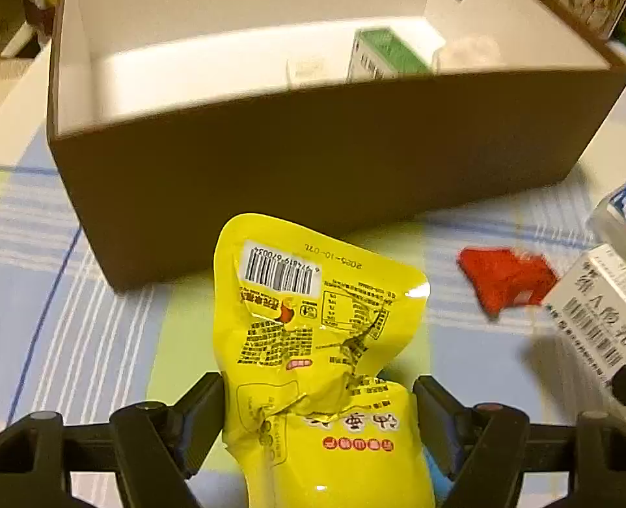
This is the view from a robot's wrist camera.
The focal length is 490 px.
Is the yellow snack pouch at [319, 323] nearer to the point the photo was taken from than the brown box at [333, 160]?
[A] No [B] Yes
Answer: [B] Yes
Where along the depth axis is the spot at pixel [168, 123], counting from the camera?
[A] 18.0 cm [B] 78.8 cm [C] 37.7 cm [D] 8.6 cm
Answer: [A] 18.0 cm
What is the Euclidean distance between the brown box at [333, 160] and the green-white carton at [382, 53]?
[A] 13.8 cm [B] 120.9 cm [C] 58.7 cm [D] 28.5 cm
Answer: [A] 13.8 cm
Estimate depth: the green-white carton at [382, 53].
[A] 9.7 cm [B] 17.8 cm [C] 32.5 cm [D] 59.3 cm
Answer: [C] 32.5 cm
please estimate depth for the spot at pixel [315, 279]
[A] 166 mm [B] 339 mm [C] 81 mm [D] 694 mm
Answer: [A] 166 mm
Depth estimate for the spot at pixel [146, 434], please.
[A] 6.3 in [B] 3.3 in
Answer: [B] 3.3 in
